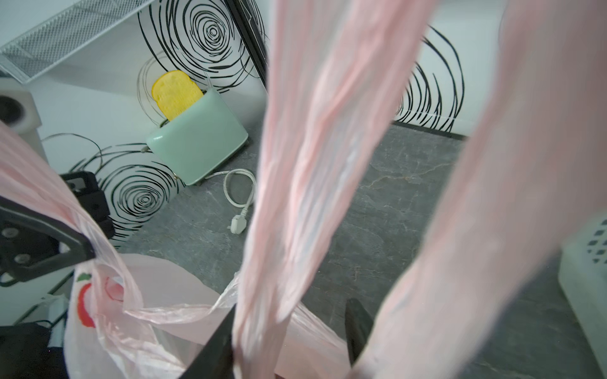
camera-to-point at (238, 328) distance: 7.8 cm
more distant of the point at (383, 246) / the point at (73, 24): the point at (73, 24)
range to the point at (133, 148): 58.6 cm
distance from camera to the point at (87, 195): 21.3 cm
